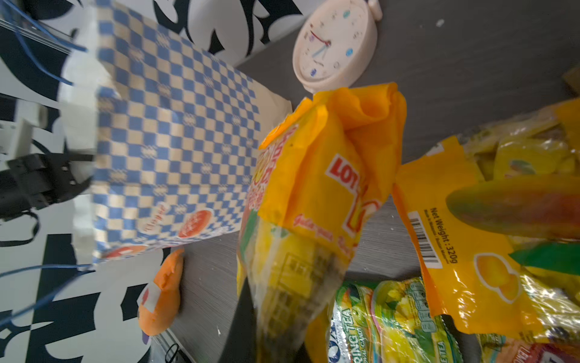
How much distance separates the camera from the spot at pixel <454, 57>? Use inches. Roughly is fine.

9in, roughly.

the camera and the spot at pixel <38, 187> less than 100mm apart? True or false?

false

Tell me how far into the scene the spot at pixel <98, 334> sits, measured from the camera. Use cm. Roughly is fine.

The camera is 60cm from the spot at pixel <98, 334>.

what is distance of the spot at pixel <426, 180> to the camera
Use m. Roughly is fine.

0.18m.

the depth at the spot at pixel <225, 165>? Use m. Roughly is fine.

The camera is 0.27m from the spot at pixel <225, 165>.

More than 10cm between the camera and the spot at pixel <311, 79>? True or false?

true

